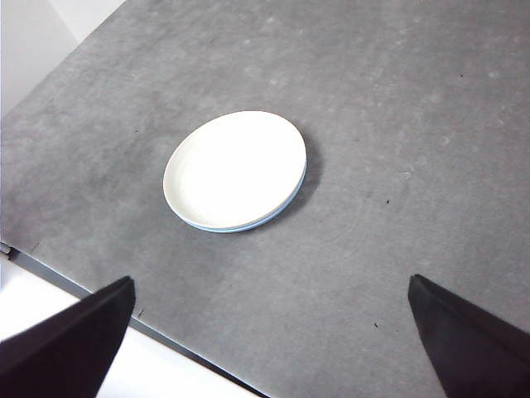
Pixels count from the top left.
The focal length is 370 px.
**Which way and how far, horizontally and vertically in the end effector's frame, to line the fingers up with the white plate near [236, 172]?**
5.0 centimetres left; 8.5 centimetres down.

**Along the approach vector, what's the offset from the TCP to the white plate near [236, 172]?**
Roughly 40.2 centimetres.

